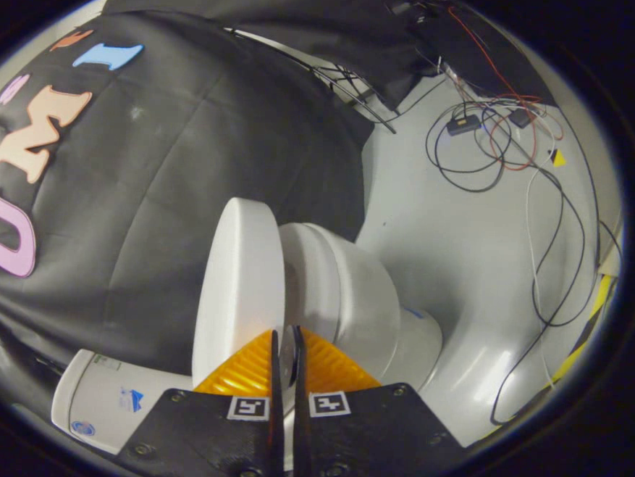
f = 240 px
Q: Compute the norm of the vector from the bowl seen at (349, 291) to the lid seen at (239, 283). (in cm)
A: Roughly 10.3 cm
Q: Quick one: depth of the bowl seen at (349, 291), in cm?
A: Roughly 20.4 cm
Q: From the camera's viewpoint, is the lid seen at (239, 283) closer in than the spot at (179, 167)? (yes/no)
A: Yes
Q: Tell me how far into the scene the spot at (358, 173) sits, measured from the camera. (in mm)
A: Roughly 879 mm
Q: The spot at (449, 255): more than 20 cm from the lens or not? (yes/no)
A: Yes
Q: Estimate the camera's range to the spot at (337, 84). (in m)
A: Roughly 0.835 m
